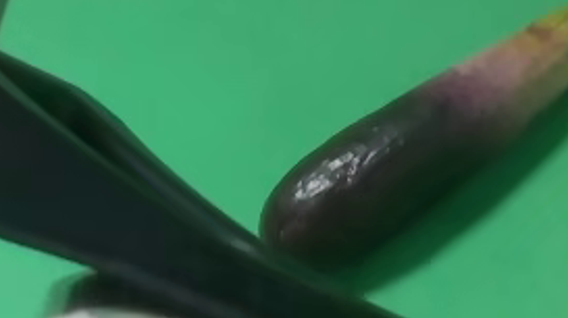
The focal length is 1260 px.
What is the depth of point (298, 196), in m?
0.502
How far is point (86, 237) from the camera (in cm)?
15.3
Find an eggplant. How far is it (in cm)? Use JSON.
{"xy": [377, 173], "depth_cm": 49.1}
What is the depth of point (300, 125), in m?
0.590
